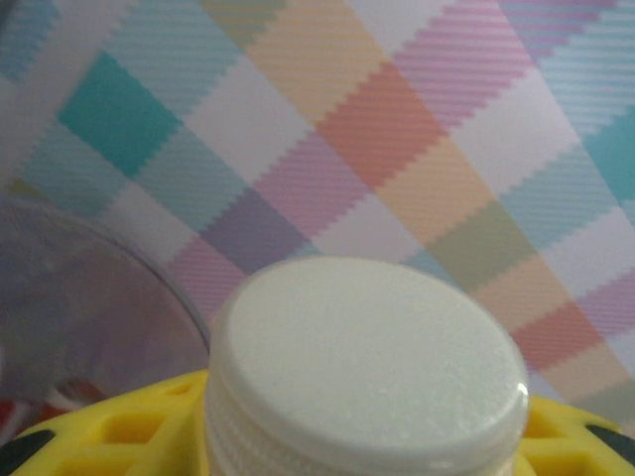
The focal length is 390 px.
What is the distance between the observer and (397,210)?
0.402 meters

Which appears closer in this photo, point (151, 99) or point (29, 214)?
point (29, 214)

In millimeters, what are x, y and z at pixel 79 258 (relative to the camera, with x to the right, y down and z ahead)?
(-182, 15, 303)

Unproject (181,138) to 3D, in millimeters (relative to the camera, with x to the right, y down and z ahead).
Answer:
(-125, -97, 372)

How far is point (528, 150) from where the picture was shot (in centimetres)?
36.1

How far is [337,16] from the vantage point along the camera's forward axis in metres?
0.313

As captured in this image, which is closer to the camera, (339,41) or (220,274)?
(339,41)

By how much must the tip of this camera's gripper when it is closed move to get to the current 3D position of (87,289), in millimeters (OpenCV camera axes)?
(-190, 7, 233)

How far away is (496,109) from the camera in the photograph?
1.128ft

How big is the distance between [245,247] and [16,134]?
0.817ft

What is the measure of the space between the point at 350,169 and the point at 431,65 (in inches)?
4.47

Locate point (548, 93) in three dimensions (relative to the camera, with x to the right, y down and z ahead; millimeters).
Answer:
(205, -127, 335)

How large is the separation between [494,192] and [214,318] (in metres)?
0.355

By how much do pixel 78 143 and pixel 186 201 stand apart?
4.53 inches

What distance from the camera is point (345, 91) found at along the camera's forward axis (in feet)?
1.124

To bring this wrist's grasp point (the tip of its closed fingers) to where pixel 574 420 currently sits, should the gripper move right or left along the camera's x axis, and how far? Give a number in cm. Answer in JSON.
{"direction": "right", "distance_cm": 4.3}

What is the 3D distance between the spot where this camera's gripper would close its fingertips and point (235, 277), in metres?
0.374

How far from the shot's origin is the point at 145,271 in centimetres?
31.5

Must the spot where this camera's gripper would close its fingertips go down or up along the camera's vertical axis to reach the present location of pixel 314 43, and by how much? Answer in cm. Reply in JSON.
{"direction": "up", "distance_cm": 19.9}

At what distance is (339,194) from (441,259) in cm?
13.7

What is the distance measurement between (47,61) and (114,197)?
13.5cm

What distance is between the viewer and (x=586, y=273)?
430 mm

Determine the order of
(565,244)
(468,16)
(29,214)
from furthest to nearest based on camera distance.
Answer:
(565,244), (468,16), (29,214)

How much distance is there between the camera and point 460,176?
378 mm

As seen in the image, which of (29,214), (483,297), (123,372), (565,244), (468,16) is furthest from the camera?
(483,297)

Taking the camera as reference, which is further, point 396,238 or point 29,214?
point 396,238

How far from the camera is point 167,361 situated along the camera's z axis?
1.064 feet
